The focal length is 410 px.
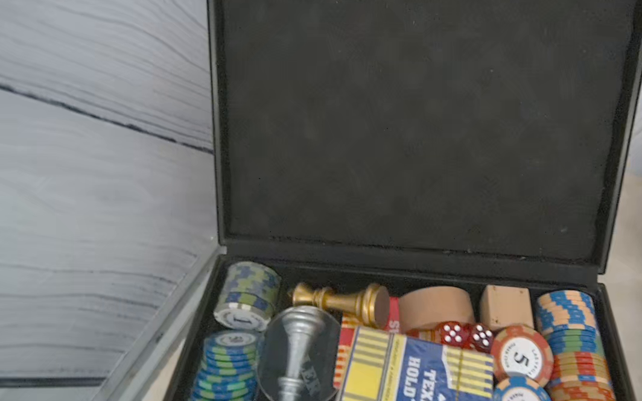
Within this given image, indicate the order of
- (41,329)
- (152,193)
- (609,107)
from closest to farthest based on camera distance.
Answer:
(609,107), (41,329), (152,193)

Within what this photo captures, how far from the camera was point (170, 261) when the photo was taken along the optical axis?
37.3 cm

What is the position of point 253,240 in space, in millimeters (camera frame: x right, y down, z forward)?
(-48, 28, 311)

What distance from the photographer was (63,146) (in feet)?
0.94

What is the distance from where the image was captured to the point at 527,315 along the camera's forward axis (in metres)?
0.26

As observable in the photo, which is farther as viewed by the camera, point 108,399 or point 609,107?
point 108,399

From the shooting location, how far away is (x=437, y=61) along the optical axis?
272 mm

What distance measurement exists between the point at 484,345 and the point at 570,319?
6.0cm

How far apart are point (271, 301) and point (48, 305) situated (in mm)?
145

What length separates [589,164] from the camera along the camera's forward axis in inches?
10.56

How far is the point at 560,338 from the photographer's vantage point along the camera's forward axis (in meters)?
0.24

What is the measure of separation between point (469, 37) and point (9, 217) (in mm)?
309

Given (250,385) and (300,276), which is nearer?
(250,385)

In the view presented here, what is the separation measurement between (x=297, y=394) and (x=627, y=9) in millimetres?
315

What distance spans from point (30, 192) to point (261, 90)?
0.15 m

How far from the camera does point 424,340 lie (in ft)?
0.82

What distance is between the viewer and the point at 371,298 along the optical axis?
26.4 cm

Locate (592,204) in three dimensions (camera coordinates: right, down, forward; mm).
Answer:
(199, 3, 273)

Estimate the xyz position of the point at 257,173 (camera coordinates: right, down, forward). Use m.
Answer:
(-0.044, -0.018, 0.305)

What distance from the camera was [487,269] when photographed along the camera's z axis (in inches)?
11.20

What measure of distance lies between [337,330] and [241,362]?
6.2 centimetres

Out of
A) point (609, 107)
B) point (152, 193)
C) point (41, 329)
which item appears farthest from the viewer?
point (152, 193)

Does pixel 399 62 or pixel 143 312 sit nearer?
pixel 399 62
